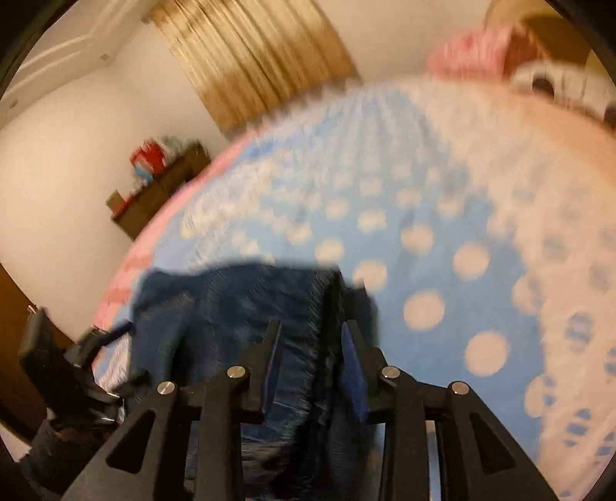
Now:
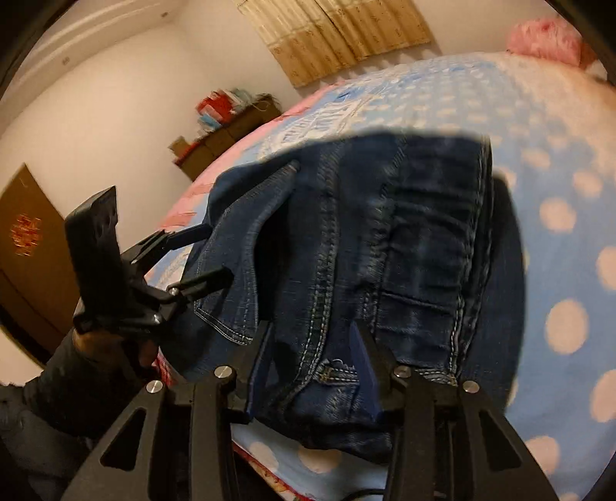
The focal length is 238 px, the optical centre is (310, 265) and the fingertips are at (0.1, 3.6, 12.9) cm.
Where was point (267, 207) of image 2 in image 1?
[171, 331]
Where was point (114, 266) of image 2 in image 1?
[64, 376]
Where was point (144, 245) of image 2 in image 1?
[82, 346]
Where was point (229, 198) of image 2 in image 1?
[147, 306]
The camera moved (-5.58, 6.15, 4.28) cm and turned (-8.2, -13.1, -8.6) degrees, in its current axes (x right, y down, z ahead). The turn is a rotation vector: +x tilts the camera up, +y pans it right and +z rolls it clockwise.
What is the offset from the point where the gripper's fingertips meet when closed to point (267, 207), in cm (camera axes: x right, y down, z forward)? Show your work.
Same point in image 1: (171, 331)
Lens distortion: too large to triangulate
Depth ≈ 15.3 cm
Right of the camera = (x - centre x) · depth / focal length = (267 - 310) · 15.3 / 238 = -2.8 cm
Down from the camera = (y - centre y) · depth / focal length = (207 - 265) · 15.3 / 238 = -3.7 cm
From the fingertips = (right, down, depth) - fingertips = (-2.8, -3.7, 15.3) - (0.1, 3.6, 12.9) = (-2.9, -7.3, 2.4) cm
Between the fingers? no
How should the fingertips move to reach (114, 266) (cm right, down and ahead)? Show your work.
Same point in image 1: (64, 376)
Lens distortion: too large to triangulate
Depth ≈ 14.9 cm
Right of the camera ≈ -16.4 cm
Down from the camera ≈ 0.1 cm
From the fingertips = (right, down, depth) - fingertips = (-16.4, 0.1, 14.9) - (0.1, 3.6, 12.9) = (-16.5, -3.5, 2.0) cm
Between the fingers? no
